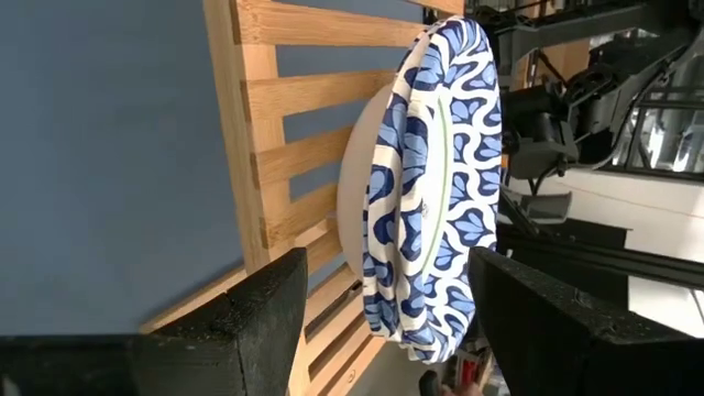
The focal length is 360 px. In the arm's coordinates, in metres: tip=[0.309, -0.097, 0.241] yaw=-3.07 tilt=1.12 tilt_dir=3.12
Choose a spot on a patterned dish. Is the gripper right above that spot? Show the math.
Patterned dish: at (404, 238)
Where the gripper would land: (4, 159)
Gap right in the image ≈ 0.038 m
Gap up in the image ≈ -0.013 m
Image right, in the arm's axes = (cos(yaw), sin(yaw)) = (cos(-3.07), sin(-3.07)) = (-0.997, -0.072)
Image up, in the arm's axes = (-sin(yaw), cos(yaw)) = (0.072, -0.997)
Move = gap right * image right + gap up * image up = 0.038 * (-0.997, -0.072) + (-0.013) * (0.072, -0.997) = (-0.039, 0.010) m
Target = tip + move = (0.309, -0.097) + (-0.039, 0.010) = (0.270, -0.087) m
Distance to move = sqrt((-0.039)^2 + 0.010^2) = 0.040 m
Lined up (within 0.02 m)? 0.040 >= 0.02, so no
